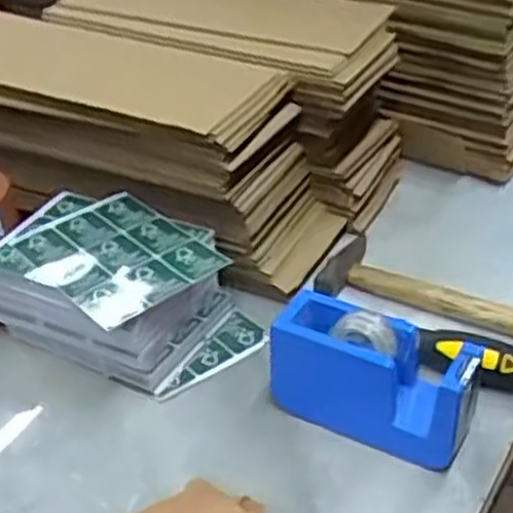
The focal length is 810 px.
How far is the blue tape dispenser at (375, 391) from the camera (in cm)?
52.9
